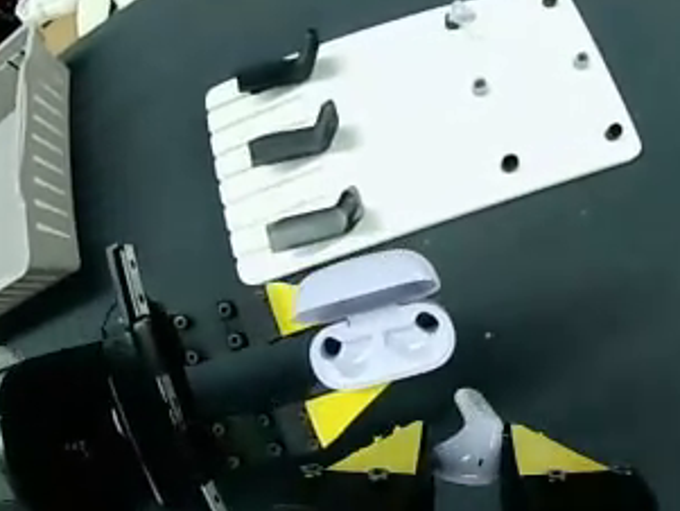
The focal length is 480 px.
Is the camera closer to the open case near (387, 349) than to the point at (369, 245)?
Yep.

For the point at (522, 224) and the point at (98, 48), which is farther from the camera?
The point at (98, 48).

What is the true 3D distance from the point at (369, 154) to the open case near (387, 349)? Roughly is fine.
19 centimetres.

